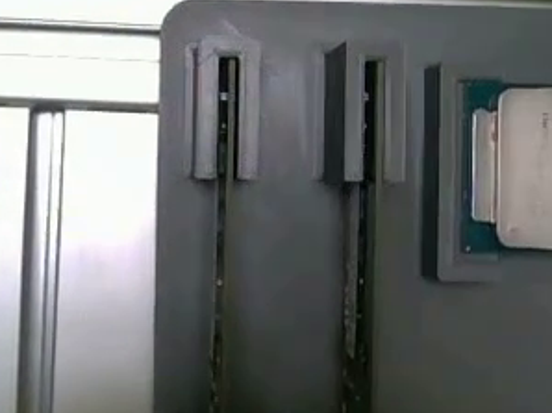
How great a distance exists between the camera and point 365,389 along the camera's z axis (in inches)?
7.79

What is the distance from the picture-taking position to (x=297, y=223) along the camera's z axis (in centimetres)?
20.2

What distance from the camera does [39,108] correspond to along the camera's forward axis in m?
0.199

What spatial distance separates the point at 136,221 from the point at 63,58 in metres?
0.050

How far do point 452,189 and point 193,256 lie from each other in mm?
71

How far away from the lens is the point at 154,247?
0.667 feet

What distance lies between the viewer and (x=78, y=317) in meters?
0.201

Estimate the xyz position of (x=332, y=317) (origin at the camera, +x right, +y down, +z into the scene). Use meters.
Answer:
(0.015, 0.030, 0.205)

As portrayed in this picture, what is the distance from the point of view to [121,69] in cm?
20.0

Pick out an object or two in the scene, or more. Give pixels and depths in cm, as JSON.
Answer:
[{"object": "ram", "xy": [223, 271], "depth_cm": 19.7}]

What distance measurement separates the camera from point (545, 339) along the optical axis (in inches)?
8.50

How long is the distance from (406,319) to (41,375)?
10.3 cm

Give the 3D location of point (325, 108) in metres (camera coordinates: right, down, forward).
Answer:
(0.013, -0.027, 0.200)

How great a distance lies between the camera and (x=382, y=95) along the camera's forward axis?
7.30 inches

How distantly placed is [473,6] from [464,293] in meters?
0.080
